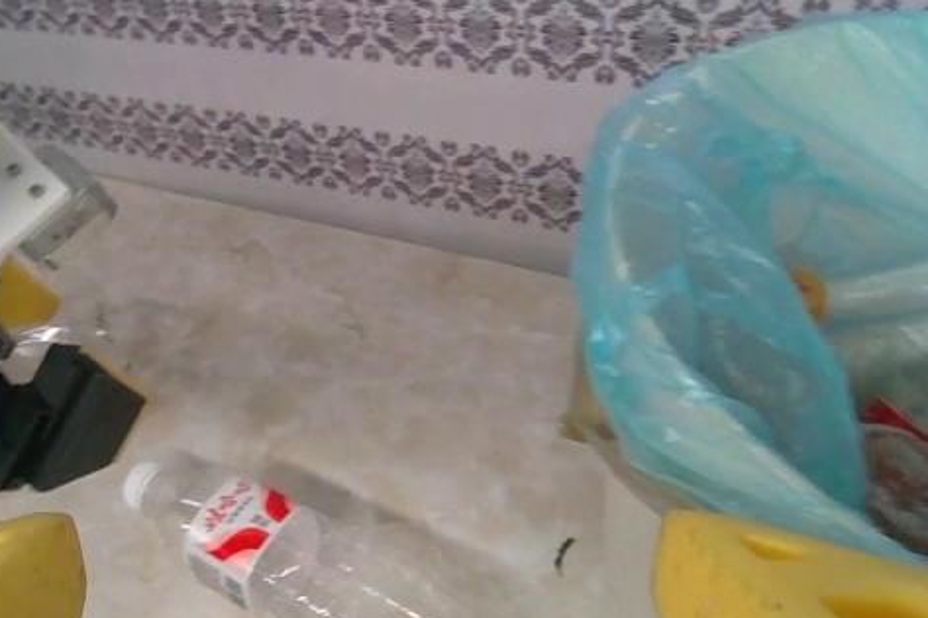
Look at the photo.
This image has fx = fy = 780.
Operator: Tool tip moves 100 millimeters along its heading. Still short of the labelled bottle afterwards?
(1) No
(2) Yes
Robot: 2
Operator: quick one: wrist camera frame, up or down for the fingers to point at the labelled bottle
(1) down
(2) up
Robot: 1
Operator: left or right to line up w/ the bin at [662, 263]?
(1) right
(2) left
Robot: 1
